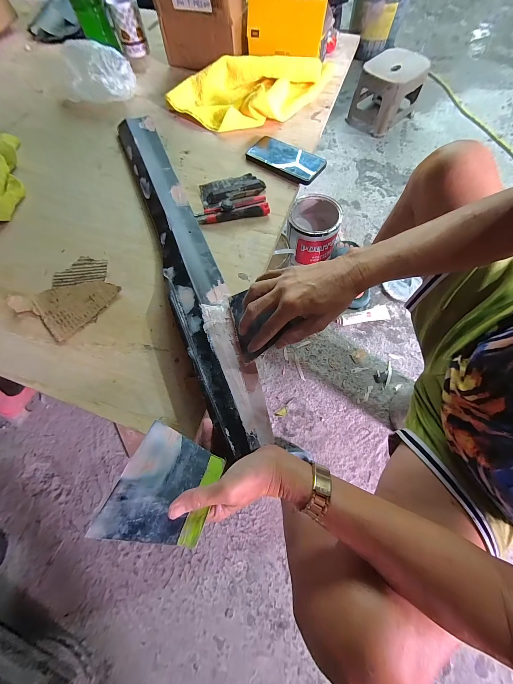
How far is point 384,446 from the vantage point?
692 millimetres

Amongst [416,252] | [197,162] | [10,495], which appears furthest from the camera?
[10,495]

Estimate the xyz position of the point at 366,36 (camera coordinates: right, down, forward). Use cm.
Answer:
(58.2, -161.4, 129.5)

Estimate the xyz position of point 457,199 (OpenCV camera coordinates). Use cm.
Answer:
(33.1, -23.5, 40.3)

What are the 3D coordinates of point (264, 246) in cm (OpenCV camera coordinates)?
(1.5, -17.6, 45.3)

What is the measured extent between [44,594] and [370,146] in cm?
191.9

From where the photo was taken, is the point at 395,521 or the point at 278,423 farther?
the point at 278,423

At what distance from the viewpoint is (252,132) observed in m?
0.573

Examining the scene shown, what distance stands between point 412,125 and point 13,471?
6.843ft

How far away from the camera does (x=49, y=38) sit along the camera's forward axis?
30.92 inches

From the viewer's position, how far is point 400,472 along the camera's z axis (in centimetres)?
36.4

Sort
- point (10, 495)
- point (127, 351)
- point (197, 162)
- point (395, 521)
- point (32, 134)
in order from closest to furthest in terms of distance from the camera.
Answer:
point (395, 521), point (127, 351), point (197, 162), point (32, 134), point (10, 495)

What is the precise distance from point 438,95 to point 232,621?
2.218 m

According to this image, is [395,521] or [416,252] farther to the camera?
[416,252]

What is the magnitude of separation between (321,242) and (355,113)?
37.13 inches

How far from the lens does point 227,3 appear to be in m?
0.560

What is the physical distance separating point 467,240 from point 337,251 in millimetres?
648

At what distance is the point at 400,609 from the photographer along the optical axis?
0.735 ft

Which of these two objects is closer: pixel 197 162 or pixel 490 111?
pixel 197 162

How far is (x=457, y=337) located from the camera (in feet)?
1.397

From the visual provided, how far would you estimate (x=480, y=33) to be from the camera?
140.7 cm

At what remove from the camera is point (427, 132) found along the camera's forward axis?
114.6 centimetres

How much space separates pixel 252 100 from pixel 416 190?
1.321ft
